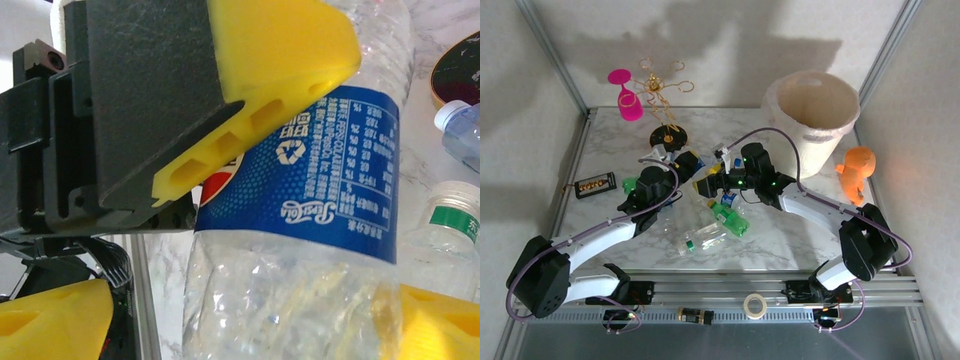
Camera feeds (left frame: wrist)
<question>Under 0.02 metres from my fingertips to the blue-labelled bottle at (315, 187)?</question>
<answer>Nope</answer>
